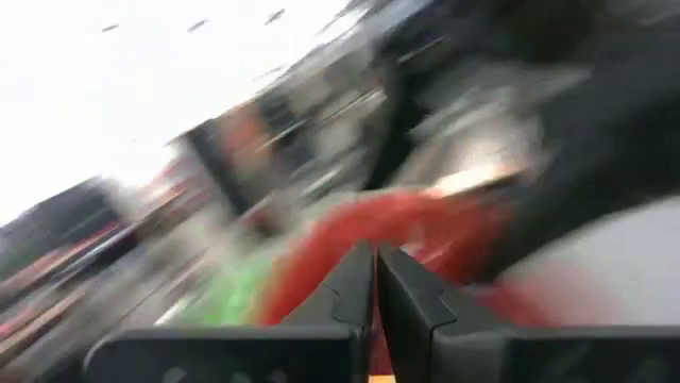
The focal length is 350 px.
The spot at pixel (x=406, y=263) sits 86 millimeters from the camera.
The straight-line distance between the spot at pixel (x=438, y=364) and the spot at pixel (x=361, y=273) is 28 millimeters.
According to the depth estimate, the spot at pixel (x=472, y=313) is 61 millimeters from the camera.
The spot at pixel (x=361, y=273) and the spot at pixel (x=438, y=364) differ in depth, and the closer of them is the spot at pixel (x=438, y=364).
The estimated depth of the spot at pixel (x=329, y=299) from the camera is 67 millimeters.
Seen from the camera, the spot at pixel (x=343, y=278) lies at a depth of 77 millimeters.
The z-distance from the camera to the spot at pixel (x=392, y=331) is 82 millimeters.
